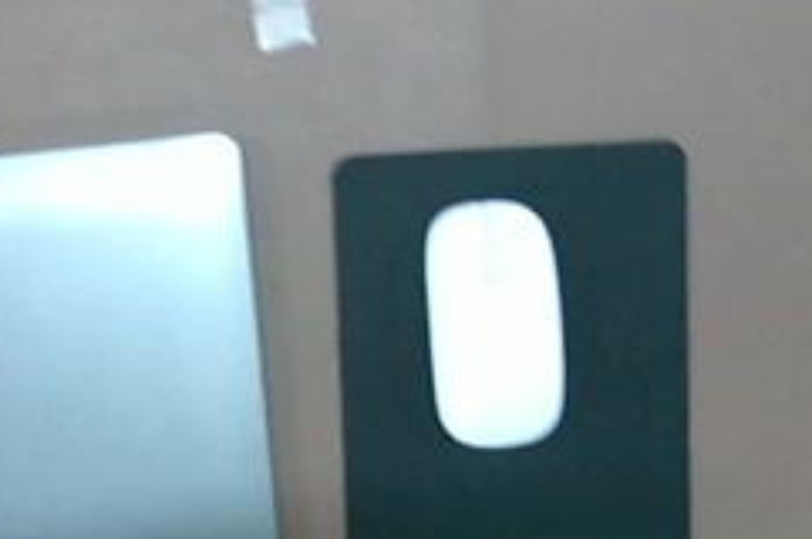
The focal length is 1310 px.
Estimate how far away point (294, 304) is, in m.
0.613
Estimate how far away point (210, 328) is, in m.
0.607
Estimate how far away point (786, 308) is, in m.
0.603
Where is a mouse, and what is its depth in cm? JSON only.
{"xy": [493, 288], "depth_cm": 60.8}
